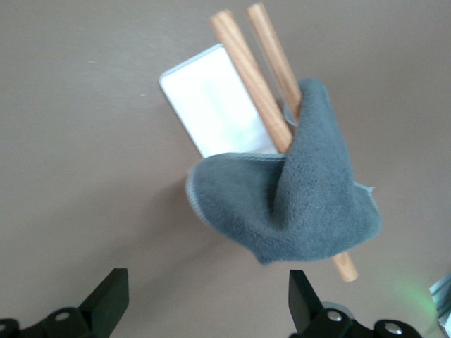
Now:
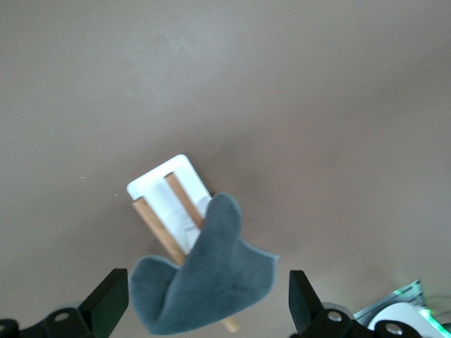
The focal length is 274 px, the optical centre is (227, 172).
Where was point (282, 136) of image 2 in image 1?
[357, 30]
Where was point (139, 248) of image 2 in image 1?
[176, 183]
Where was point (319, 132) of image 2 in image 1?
[398, 29]
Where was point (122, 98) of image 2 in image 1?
out of view
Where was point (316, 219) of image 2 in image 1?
[397, 148]
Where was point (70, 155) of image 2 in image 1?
[73, 23]
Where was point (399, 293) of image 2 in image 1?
out of view
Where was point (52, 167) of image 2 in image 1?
[42, 38]
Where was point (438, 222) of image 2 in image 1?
out of view
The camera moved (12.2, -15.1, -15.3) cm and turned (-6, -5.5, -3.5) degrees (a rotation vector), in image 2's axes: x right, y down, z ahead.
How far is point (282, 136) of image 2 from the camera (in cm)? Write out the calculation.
Same point in image 1: (357, 30)
Lens distortion: small
Corrected for the turn = (357, 30) rotated by (6, 5.5, 3.5) degrees = (411, -8)
Shift in y = -8 − 136 = -144 px
Pixels from centre = -8 − 172 = -180 px
Depth = (focal length × move down − pixels from centre × move ahead) / shift = (274 × (-15.1) − (-180) × (-15.3)) / (-144) = (-4137.4 − 2754) / (-144) = -6891.4 / (-144) = 47.9 cm
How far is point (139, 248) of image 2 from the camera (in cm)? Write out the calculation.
Same point in image 1: (176, 183)
Lens distortion: small
Corrected for the turn = (176, 183) rotated by (6, 5.5, 3.5) degrees = (203, 152)
Shift in y = 152 − 248 = -96 px
Pixels from centre = 152 − 172 = -20 px
Depth = (focal length × move down − pixels from centre × move ahead) / shift = (274 × (-15.1) − (-20) × (-15.3)) / (-96) = (-4137.4 − 306) / (-96) = -4443.4 / (-96) = 46.3 cm
